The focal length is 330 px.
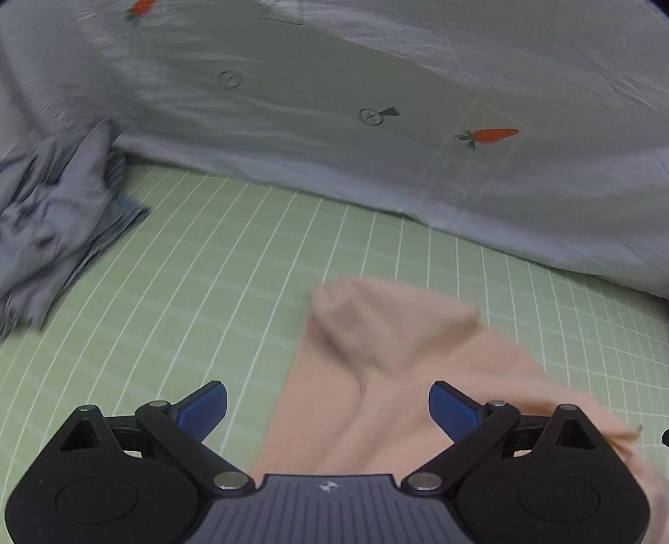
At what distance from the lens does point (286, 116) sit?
15.17 inches

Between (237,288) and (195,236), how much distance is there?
0.103m

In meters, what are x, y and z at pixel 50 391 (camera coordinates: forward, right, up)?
(0.221, -0.286, -0.109)

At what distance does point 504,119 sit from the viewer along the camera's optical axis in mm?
309

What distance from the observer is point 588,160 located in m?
0.296

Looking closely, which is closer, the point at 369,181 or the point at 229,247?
the point at 229,247

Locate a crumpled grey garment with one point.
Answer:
(42, 234)

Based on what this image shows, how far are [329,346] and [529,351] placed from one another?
21.5cm

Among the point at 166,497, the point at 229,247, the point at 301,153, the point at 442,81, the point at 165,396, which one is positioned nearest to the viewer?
the point at 166,497

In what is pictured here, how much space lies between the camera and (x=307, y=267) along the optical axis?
0.348 meters

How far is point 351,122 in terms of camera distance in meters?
0.374

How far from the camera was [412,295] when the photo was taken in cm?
28.2

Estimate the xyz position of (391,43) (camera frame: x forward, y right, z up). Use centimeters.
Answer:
(27.2, 5.8, 23.3)

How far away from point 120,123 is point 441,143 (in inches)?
19.12

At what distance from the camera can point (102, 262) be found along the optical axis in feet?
1.093

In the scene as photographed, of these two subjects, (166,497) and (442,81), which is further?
(442,81)

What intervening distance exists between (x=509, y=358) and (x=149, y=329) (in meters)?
0.357

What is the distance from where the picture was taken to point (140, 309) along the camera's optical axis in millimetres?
296

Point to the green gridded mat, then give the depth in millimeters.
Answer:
[223, 260], 346 millimeters
